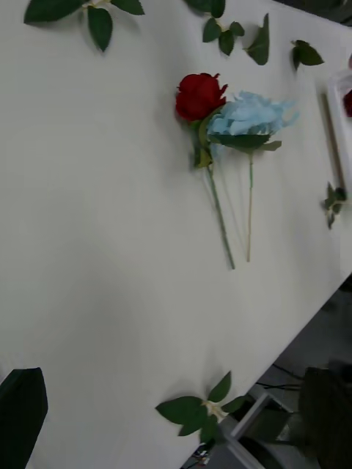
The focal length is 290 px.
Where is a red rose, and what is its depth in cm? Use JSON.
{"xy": [193, 97], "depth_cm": 40.2}
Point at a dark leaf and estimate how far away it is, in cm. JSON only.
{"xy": [221, 390], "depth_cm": 43.7}
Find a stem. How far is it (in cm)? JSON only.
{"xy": [213, 186], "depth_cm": 48.4}
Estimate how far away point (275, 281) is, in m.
0.589
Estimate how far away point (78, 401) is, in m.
0.326
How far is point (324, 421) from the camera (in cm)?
8.7
